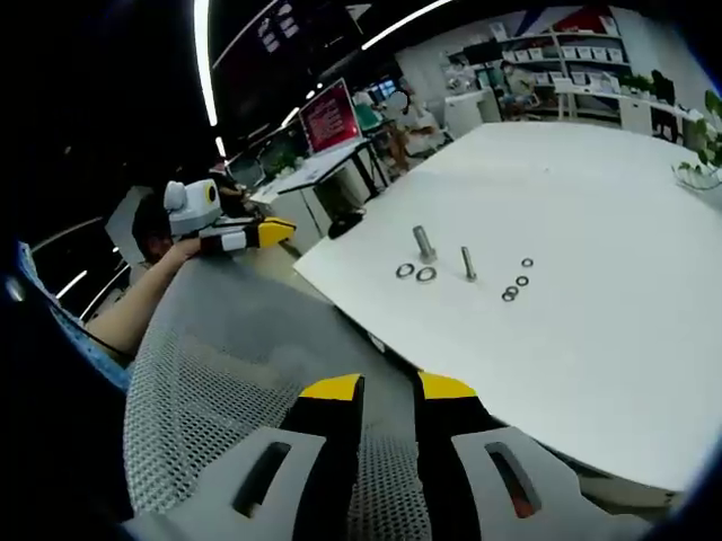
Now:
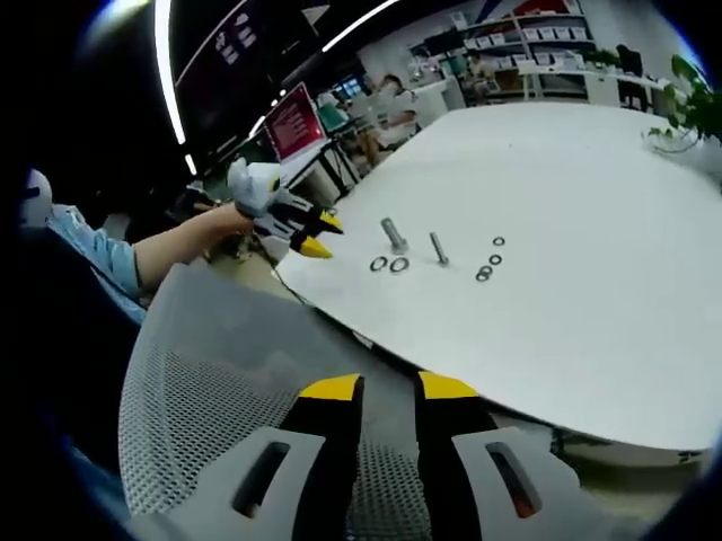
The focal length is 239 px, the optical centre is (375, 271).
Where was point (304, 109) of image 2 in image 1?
[342, 106]
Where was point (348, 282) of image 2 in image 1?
[372, 285]
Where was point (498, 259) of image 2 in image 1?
[525, 281]
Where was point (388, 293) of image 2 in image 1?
[412, 301]
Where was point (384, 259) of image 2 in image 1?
[411, 267]
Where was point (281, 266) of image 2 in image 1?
[303, 261]
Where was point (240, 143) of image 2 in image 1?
[272, 132]
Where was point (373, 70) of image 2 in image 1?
[410, 73]
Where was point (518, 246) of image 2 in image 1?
[546, 269]
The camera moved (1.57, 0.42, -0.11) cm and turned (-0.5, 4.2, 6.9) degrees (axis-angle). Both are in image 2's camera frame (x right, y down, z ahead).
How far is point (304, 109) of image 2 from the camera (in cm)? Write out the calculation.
Same point in image 1: (342, 106)
Lens distortion: too large to triangulate
Estimated depth: about 68.4 cm
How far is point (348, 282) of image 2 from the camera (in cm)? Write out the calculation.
Same point in image 1: (372, 285)
Lens distortion: small
Corrected for the turn = (372, 285) rotated by (0.5, -4.2, -6.9) degrees = (356, 284)
Parallax in x = 356 - 348 = 8 px, too small to triangulate
Estimated depth: about 44.3 cm
